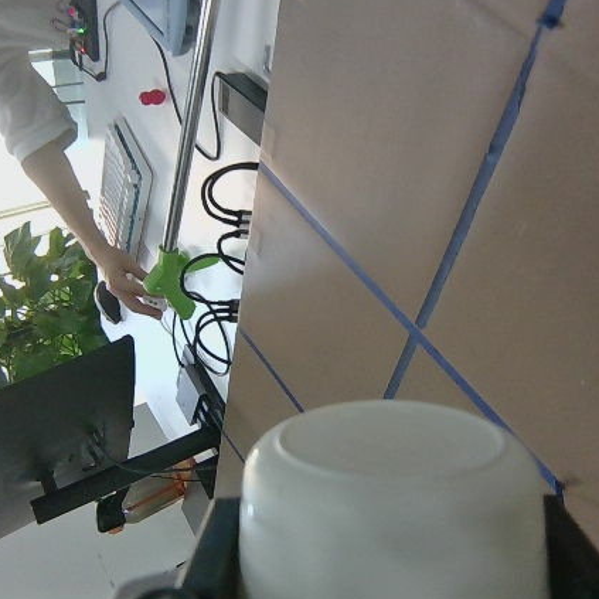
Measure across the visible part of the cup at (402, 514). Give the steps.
Physical span ≈ 5.6 cm
Endpoints: (241, 514), (543, 514)
Span in the image = 543 - 241 = 302 px
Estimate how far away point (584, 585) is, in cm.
11.6
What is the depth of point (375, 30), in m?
0.455
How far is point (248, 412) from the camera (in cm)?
86.6
